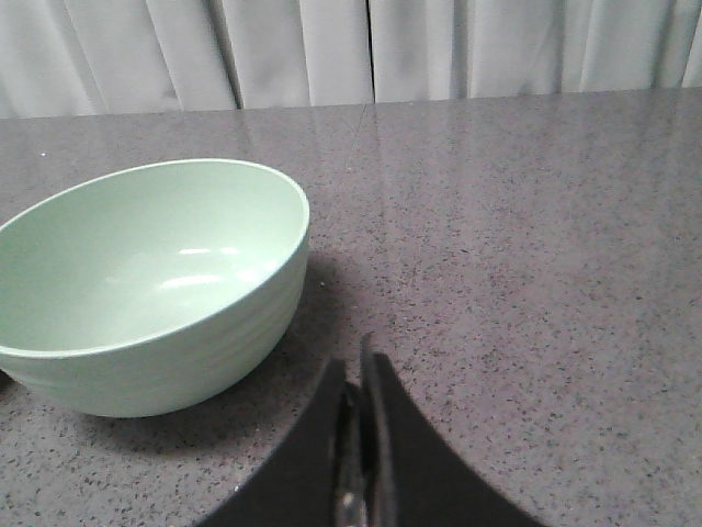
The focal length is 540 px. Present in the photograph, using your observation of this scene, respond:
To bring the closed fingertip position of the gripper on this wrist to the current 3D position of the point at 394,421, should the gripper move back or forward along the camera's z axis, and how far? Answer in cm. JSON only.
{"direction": "back", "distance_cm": 3.1}

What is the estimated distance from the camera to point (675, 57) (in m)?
0.666

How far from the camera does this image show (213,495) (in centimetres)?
28.0

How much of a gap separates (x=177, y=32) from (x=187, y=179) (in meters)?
0.415

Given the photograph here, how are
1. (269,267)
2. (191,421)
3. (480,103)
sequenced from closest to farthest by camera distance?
(191,421)
(269,267)
(480,103)

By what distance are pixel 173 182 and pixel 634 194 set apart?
0.389 metres

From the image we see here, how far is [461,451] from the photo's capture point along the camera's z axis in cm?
28.5

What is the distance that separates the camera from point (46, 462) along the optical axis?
1.009ft

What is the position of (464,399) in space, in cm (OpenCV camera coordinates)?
(6.8, 8.6, 31.4)

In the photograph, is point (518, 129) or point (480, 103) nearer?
point (518, 129)

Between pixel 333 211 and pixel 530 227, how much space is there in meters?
0.176

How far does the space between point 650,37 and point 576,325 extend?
475 mm

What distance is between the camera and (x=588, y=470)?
0.886ft

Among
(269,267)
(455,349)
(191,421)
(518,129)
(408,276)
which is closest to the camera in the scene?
(191,421)

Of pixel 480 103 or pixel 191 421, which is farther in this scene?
pixel 480 103

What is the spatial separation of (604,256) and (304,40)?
48.1 cm

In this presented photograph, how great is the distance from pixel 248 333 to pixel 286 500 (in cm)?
20.9

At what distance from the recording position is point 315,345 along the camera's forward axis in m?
0.362

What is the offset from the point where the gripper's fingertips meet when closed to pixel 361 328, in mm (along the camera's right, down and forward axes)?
(6, 22, 255)

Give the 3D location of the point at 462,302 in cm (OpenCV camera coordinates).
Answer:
(8.1, 3.6, 38.3)

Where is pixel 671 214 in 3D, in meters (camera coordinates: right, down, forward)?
(0.266, -0.030, 0.448)

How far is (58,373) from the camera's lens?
0.242m

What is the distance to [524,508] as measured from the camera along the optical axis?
258 mm

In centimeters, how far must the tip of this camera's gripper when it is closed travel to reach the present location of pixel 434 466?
4.4

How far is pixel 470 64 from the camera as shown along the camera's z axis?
70.7cm

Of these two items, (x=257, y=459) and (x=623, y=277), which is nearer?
(x=257, y=459)

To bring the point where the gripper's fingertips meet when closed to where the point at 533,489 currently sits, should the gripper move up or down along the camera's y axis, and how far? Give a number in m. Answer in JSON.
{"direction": "down", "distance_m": 0.084}
